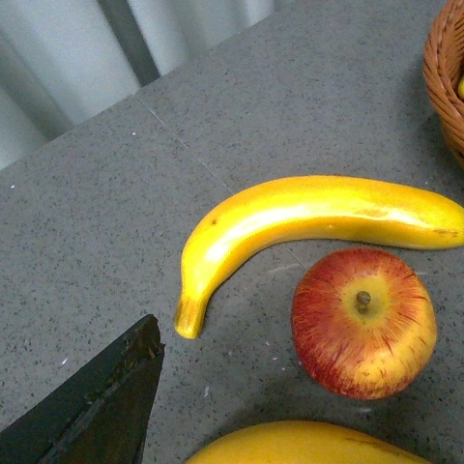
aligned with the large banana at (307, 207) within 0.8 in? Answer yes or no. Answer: No.
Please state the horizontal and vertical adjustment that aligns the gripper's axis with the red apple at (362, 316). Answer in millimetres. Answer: The alignment correction needed for the red apple at (362, 316) in the end effector's frame is 29 mm to the right and 47 mm down.
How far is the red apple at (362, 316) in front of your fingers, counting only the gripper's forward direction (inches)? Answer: Approx. 2.1 in.
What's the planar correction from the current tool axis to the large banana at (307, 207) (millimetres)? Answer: You'd move 10 mm to the right and 32 mm down.
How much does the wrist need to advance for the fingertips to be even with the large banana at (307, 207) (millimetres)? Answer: Still 136 mm.
